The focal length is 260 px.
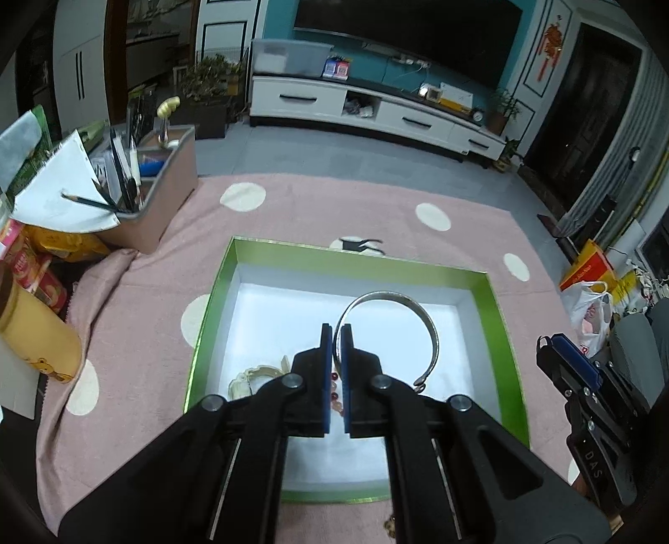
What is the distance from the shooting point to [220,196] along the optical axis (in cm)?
35.7

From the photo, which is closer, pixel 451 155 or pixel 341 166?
pixel 341 166

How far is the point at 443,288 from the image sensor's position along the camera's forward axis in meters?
0.276

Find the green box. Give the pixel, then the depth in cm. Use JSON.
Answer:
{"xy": [360, 268], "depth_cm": 24.9}

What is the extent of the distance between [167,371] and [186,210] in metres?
0.232

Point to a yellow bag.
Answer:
(68, 243)

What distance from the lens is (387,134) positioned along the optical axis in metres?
1.670

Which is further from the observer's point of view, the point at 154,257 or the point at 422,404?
the point at 154,257

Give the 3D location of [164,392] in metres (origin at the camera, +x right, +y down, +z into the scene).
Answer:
(-0.159, 0.119, 0.180)

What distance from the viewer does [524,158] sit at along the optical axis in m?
2.077

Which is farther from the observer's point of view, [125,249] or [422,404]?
[125,249]

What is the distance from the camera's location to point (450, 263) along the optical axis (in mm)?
366

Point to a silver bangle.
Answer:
[416, 309]

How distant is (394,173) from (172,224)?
4.498 feet

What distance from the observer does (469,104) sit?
5.387 ft

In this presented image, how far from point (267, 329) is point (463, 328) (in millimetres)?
231

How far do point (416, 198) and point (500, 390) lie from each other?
359 mm

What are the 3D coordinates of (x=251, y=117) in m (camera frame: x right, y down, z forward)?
(-0.551, -0.983, 1.451)

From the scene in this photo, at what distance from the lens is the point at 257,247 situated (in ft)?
0.745

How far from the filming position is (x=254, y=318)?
0.816ft
